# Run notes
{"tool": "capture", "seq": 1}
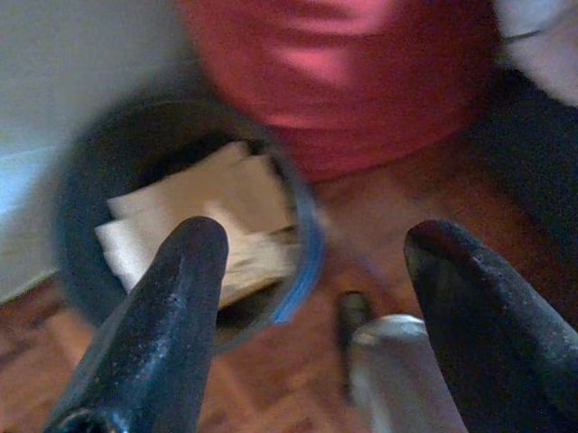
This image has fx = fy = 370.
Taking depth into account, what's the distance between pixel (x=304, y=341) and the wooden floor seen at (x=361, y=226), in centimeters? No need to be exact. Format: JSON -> {"value_cm": 22}
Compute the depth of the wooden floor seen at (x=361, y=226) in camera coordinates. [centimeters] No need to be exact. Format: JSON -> {"value_cm": 63}
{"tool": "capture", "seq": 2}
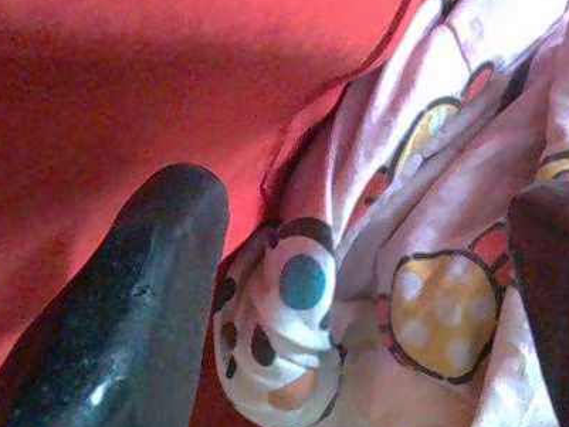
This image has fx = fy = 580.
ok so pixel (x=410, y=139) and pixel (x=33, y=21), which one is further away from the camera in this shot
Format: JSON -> {"value": "pixel (x=410, y=139)"}
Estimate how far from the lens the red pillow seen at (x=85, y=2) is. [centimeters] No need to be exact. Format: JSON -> {"value_cm": 9}
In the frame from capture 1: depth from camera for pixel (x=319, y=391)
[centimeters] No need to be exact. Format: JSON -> {"value_cm": 61}
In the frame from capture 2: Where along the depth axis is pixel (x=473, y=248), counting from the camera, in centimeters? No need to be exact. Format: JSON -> {"value_cm": 28}
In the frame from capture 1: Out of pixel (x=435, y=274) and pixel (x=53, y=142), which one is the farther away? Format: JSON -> {"value": "pixel (x=53, y=142)"}
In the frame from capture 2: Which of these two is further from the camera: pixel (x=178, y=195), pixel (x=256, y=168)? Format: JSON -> {"value": "pixel (x=256, y=168)"}
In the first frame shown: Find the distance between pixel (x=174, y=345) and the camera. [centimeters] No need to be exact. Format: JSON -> {"value_cm": 6}
